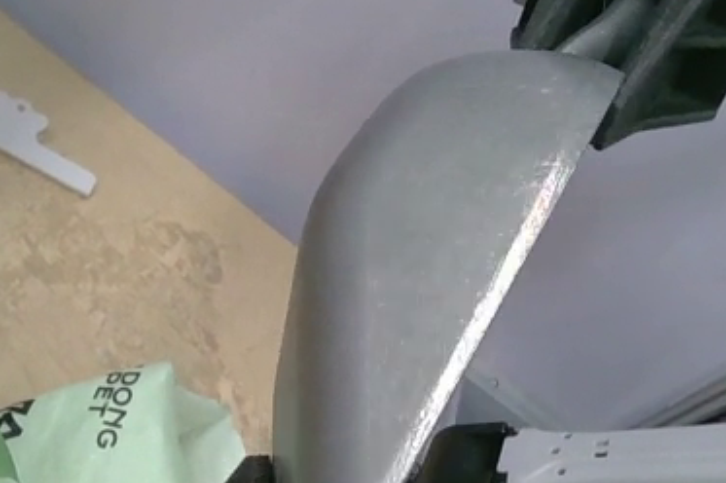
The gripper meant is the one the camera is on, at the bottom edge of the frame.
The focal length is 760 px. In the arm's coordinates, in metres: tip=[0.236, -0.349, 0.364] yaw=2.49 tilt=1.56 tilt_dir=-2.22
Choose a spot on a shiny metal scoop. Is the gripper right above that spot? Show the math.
Shiny metal scoop: pixel (436, 201)
Spot straight below the gripper: (306, 470)
Gap right in the picture ~ -0.009 m (as if seen from straight overhead; perspective puts the point's pixel right of the landing spot)
Gap up in the picture ~ 0.022 m
Picture right, in the arm's axes = (cos(yaw), sin(yaw)) = (cos(2.49), sin(2.49)) = (-0.795, 0.606)
Picture up, in the arm's axes = (-sin(yaw), cos(yaw)) = (-0.606, -0.795)
Move = gap right * picture right + gap up * picture up = -0.009 * (-0.795, 0.606) + 0.022 * (-0.606, -0.795) = (-0.006, -0.023) m
New position = tip + move = (0.236, -0.349) + (-0.006, -0.023) = (0.230, -0.372) m
Distance to move = sqrt((-0.006)**2 + (-0.023)**2) = 0.024 m
Lined up (within 0.02 m)? 0.024 >= 0.02, so no
